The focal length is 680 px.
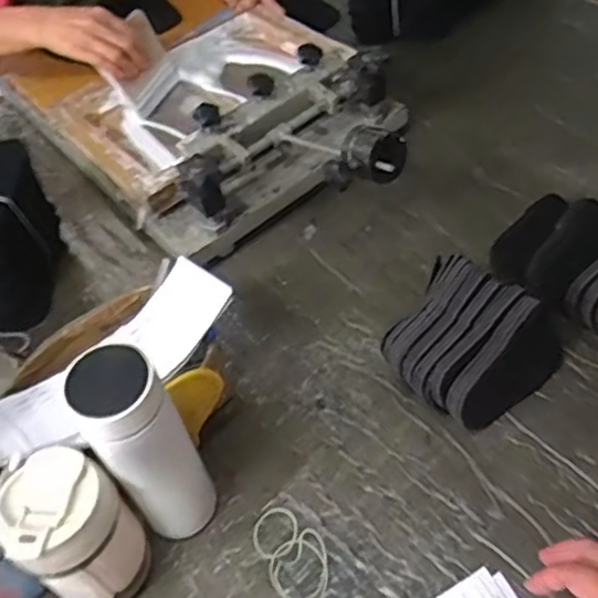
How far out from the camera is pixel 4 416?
0.605 m

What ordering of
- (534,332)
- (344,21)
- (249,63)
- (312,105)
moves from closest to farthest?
(534,332), (312,105), (249,63), (344,21)

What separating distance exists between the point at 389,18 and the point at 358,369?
1.864ft

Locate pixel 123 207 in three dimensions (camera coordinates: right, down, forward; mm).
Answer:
(-218, -115, 847)

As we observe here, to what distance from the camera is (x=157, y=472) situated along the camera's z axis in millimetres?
533

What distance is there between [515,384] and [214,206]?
1.202 ft

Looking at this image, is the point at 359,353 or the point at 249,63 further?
the point at 249,63

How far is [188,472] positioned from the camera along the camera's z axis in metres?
0.582

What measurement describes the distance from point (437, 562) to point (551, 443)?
0.157 m

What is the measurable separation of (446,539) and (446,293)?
22.6 cm

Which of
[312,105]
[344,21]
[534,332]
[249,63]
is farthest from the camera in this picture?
[344,21]

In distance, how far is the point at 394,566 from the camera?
1.942ft

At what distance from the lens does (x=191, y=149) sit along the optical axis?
77.2 centimetres

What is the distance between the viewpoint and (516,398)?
664 millimetres

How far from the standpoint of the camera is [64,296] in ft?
2.666

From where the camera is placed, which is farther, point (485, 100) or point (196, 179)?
point (485, 100)

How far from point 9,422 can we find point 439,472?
0.385m

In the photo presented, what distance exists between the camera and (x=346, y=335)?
2.436ft

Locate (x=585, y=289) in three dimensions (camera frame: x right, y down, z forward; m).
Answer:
(0.287, -0.010, 0.670)

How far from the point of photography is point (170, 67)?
36.66 inches

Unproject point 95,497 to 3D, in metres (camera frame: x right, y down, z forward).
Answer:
(-0.148, 0.145, 0.508)

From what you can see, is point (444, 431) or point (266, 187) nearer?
point (444, 431)

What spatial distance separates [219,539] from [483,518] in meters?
0.238
